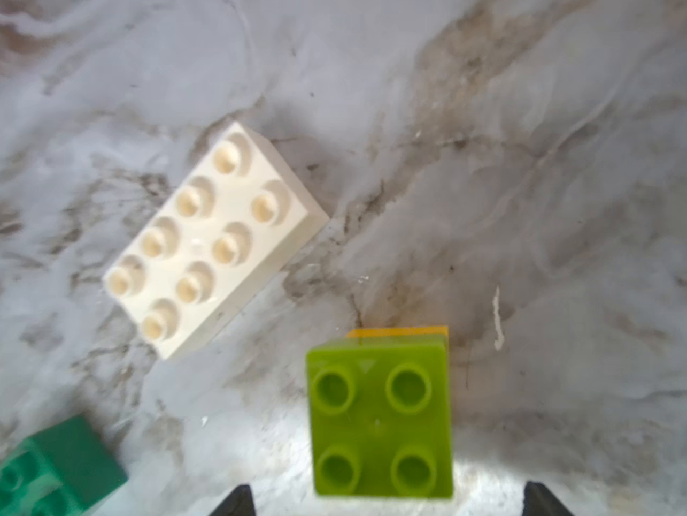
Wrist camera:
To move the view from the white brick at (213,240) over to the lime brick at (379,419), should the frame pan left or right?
right

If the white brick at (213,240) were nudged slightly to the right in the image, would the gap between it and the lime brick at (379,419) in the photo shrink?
yes

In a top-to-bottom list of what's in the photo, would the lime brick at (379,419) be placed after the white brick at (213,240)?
yes

